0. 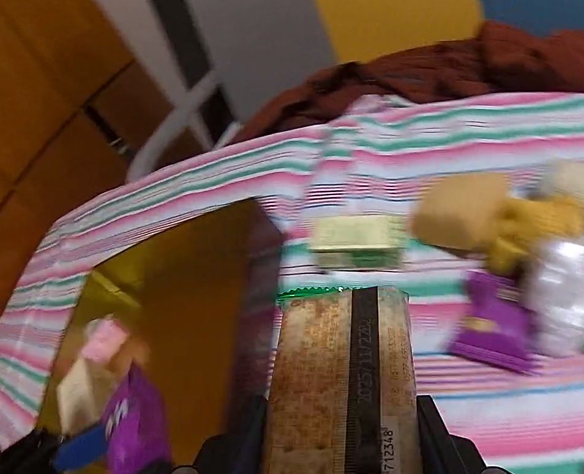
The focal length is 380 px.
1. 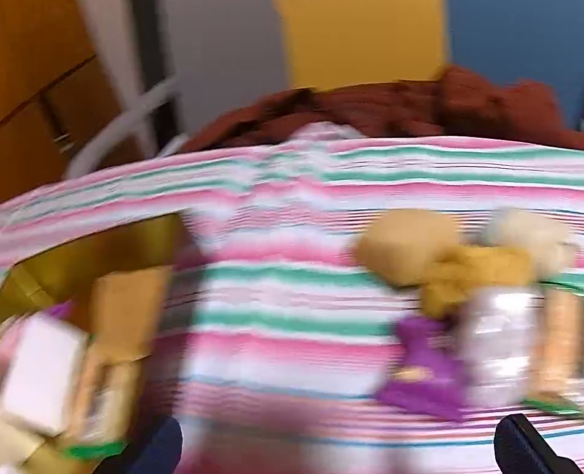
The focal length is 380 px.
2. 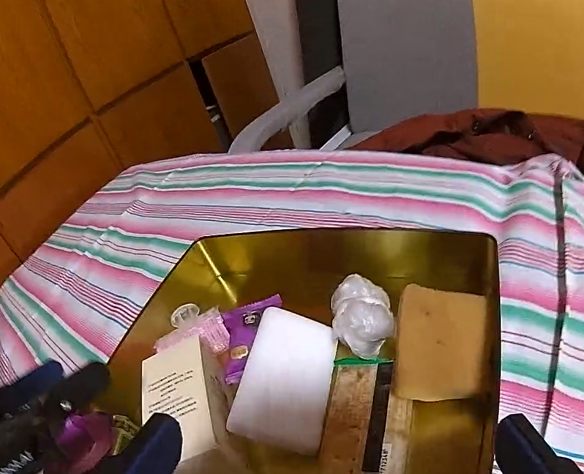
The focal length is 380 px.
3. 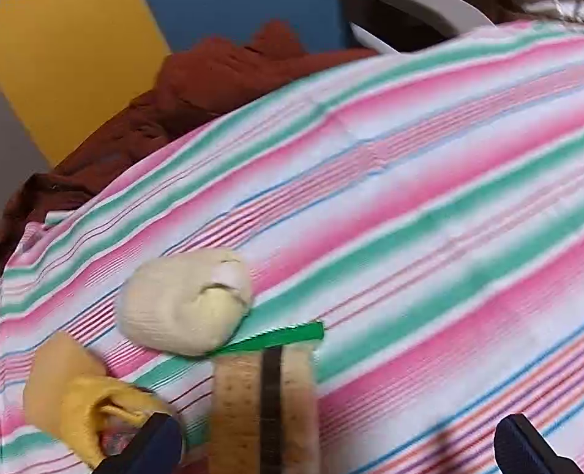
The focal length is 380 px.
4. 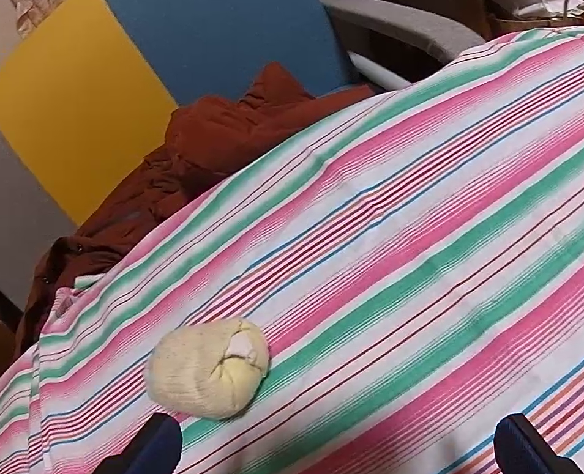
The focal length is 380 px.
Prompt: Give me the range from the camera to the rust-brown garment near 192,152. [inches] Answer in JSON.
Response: {"value_in": 14.8}

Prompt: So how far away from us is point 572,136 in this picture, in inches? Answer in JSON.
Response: {"value_in": 8.6}

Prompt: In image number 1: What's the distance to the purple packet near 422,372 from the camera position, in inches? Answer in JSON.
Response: {"value_in": 7.5}

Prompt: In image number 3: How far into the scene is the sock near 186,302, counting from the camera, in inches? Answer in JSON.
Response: {"value_in": 6.9}

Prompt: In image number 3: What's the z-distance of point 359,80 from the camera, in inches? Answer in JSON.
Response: {"value_in": 11.5}

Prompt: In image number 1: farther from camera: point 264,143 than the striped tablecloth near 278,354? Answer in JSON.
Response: {"value": true}

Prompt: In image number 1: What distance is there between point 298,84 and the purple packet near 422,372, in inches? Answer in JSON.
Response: {"value_in": 34.7}

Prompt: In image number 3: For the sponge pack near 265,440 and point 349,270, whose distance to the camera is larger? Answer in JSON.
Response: {"value": "point 349,270"}

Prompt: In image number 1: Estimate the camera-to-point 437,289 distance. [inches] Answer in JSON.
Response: {"value_in": 8.9}

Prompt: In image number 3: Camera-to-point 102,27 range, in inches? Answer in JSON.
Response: {"value_in": 24.9}

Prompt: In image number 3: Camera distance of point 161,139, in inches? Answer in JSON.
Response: {"value_in": 22.4}

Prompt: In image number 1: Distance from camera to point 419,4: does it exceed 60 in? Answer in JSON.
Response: {"value": false}

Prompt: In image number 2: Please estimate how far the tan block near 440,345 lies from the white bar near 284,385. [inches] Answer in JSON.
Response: {"value_in": 3.9}

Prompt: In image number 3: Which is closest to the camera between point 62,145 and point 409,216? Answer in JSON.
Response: {"value": "point 409,216"}

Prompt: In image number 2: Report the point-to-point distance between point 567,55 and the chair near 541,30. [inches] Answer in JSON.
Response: {"value_in": 3.2}

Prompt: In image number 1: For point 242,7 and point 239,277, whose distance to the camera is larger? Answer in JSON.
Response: {"value": "point 242,7"}

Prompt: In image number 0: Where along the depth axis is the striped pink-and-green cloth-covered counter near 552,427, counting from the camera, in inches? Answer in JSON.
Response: {"value_in": 6.3}

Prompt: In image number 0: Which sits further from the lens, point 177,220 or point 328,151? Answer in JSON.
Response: {"value": "point 177,220"}

